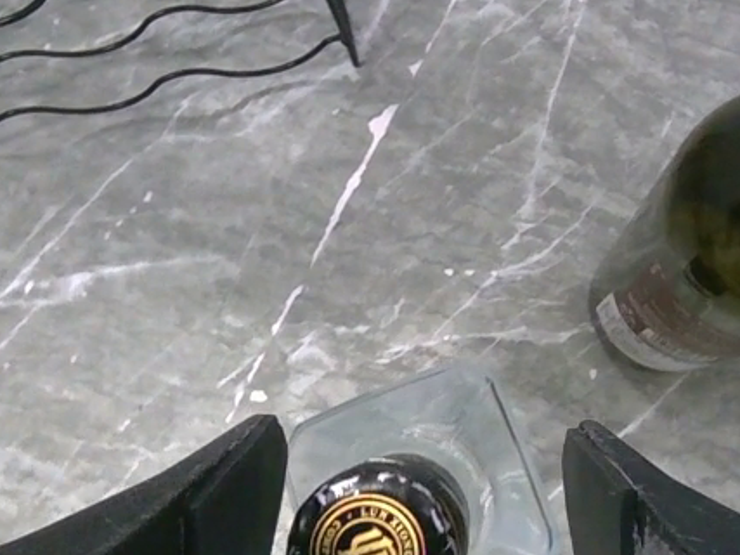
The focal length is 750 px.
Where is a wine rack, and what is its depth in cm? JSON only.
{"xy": [18, 4], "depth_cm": 43.4}
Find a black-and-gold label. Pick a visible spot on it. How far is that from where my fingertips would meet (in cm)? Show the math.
Where the fingertips would meet: at (423, 438), depth ≈ 14.9 cm
Black-and-gold label: at (370, 554), depth ≈ 11.7 cm
Forward = object depth - fingertip depth = 11.7 - 14.9 = -3.2 cm
Right of the fingertips ≈ -0.7 cm
Down from the fingertips ≈ 1.4 cm
Straight-line distance = sqrt(forward^2 + right^2 + down^2) = sqrt((-3.2)^2 + (-0.7)^2 + 1.4^2) = 3.6 cm
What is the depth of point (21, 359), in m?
0.411
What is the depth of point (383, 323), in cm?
40.5
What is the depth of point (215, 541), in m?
0.106
